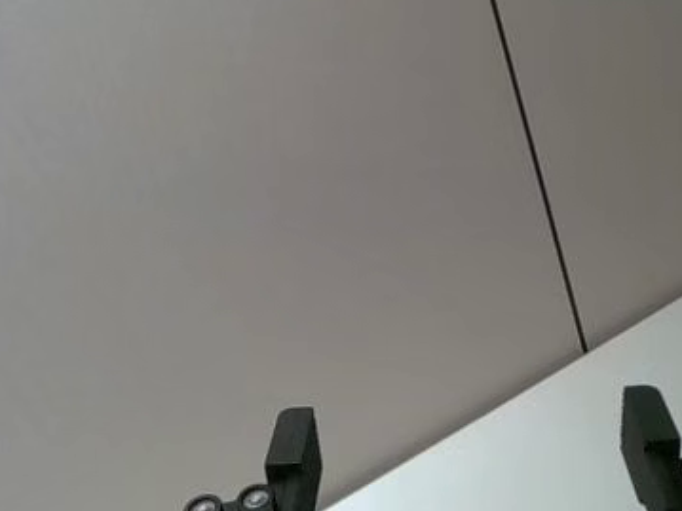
[INFO] the spot at pixel (190, 73) distance from lens: 45.1 cm
[INFO] the spot at pixel (272, 225) camera distance: 48.9 cm
[INFO] nearer of the spot at pixel (606, 318) and the spot at pixel (272, 295): The spot at pixel (272, 295)
[INFO] the spot at pixel (67, 57) depth value: 42.7 cm
